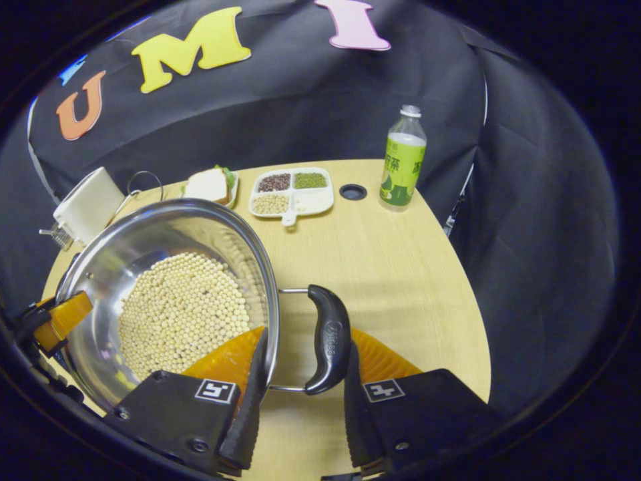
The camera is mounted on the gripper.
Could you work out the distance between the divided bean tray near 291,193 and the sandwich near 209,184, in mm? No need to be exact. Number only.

191

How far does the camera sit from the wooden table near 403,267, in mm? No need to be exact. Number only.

306

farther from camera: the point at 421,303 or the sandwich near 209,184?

sandwich near 209,184

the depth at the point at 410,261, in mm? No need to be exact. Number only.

313

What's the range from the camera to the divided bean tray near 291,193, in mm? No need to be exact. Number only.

407

